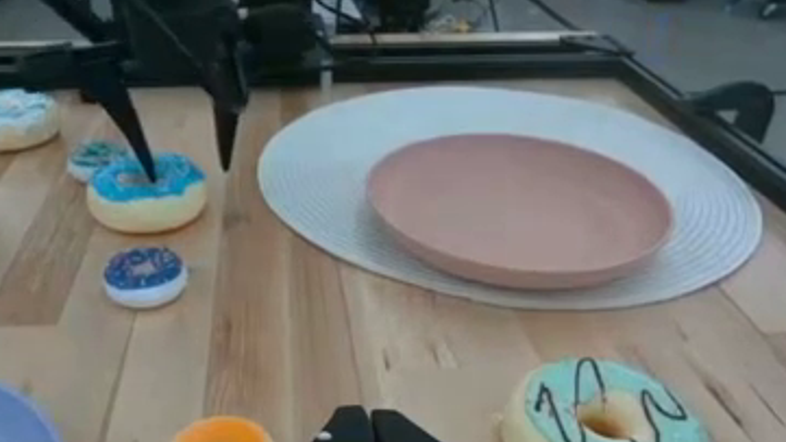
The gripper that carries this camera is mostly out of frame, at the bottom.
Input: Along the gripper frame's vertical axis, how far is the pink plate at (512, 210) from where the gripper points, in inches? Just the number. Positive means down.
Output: 1.9
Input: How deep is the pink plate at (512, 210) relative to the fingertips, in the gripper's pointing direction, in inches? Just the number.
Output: 15.1
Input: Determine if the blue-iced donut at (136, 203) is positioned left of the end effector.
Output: yes
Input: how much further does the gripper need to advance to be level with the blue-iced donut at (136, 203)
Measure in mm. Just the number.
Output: 365
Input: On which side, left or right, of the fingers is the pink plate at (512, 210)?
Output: right
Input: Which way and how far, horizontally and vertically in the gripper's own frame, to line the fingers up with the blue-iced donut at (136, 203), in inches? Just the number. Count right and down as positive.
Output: [-4.7, 1.6]
